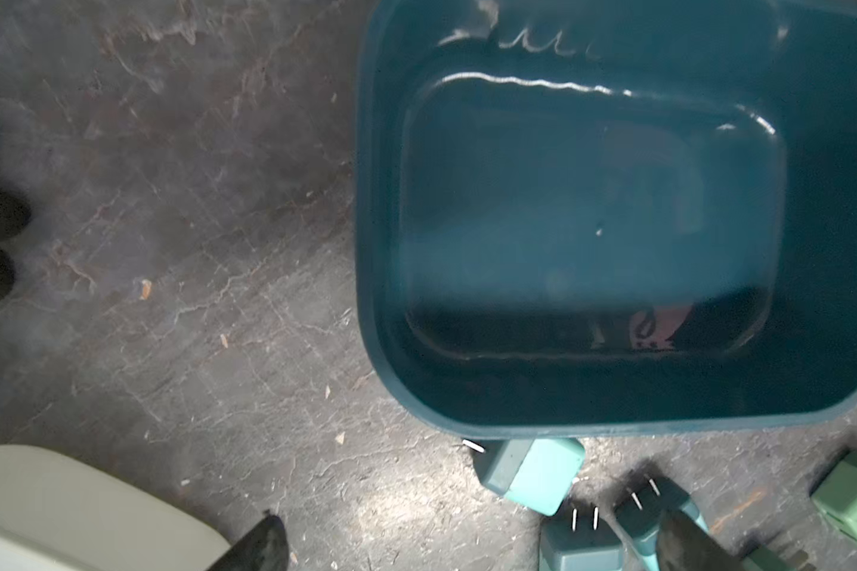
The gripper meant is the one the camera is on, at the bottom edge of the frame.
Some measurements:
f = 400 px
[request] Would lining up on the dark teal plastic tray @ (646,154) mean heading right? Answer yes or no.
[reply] Yes
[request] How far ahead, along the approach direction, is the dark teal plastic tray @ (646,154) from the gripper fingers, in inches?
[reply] 6.7 in
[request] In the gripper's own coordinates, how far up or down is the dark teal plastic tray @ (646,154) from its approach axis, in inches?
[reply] 2.7 in up
